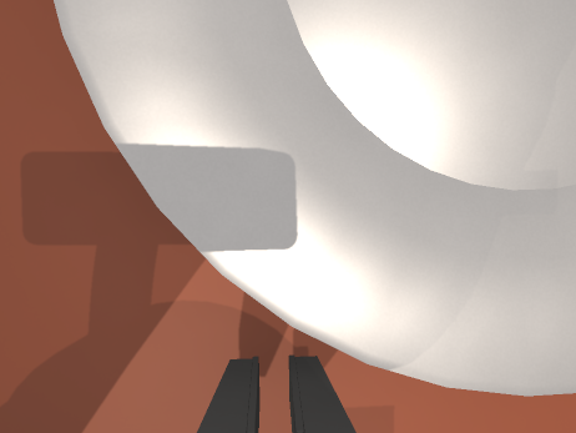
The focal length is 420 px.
Question: So how far away from us is pixel (142, 209) in this picture?
Answer: I'd estimate 0.12 m.

Question: 0.05 m — is pixel (221, 147) closer than that to the camera? Answer yes or no.
Answer: No

Question: What's the camera depth reading for pixel (402, 64)?
Answer: The depth is 0.12 m.

Question: Looking at this photo, what's the depth of pixel (21, 306)?
Answer: The camera is 0.12 m from pixel (21, 306).

Question: How far into the scene is pixel (557, 79), counting from the camera?
Answer: I'd say 0.12 m.

Question: From this vantage point, how far off is pixel (488, 89)?
Answer: About 0.12 m.

Question: pixel (136, 296) further than 0.1 m from cam
Answer yes or no.
Answer: Yes

